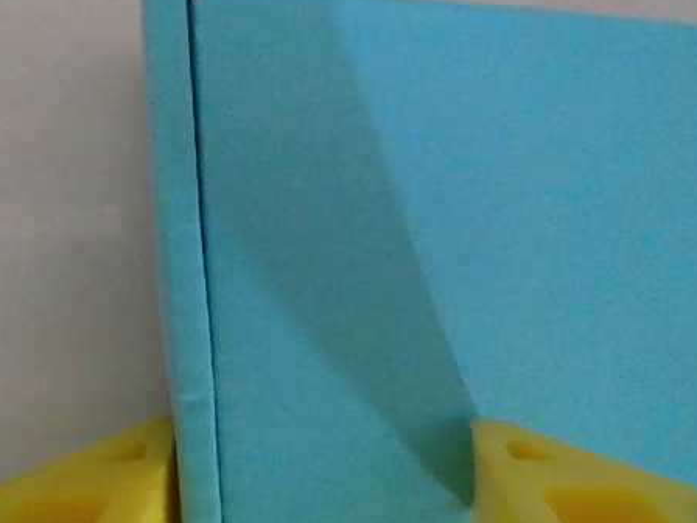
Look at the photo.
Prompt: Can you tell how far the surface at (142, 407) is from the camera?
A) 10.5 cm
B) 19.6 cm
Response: A)

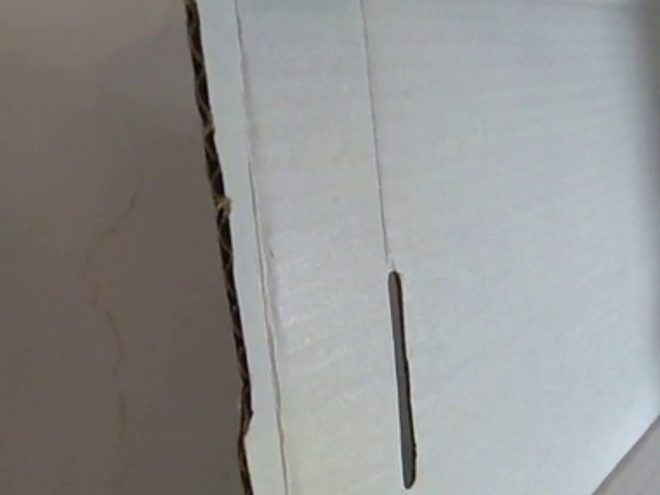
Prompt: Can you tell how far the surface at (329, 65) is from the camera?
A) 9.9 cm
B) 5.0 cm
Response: A)

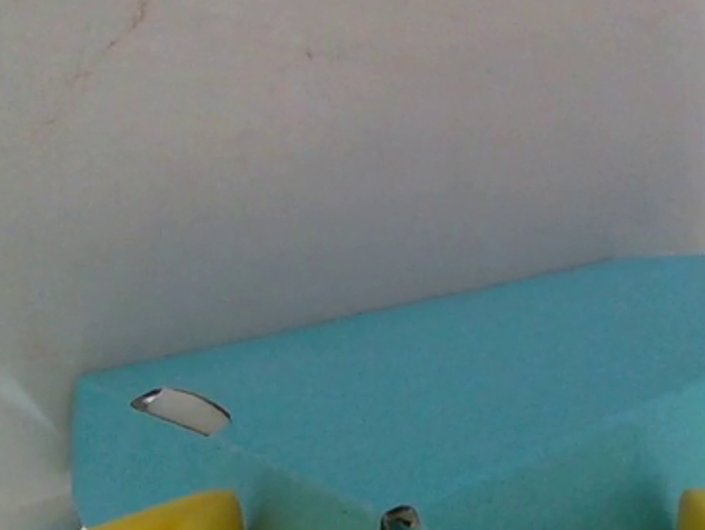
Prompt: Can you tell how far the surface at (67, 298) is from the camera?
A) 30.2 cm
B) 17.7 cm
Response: B)

